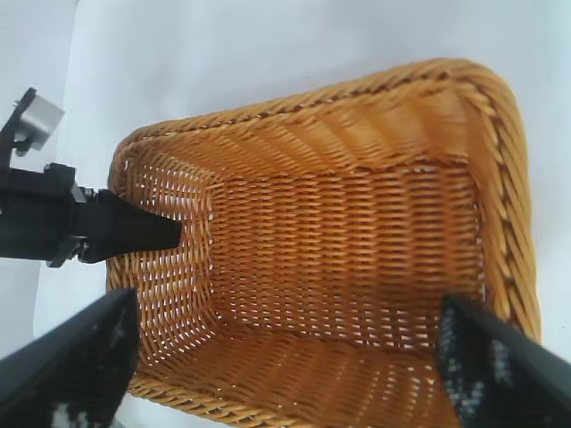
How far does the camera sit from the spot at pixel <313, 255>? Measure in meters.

0.337

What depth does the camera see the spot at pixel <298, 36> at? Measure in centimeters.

36.9

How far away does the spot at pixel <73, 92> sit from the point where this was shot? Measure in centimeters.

60.5

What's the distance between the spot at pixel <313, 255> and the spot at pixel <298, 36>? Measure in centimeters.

17.7

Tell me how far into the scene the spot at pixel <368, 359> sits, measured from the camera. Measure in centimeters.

29.5

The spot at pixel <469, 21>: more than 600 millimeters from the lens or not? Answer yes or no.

No

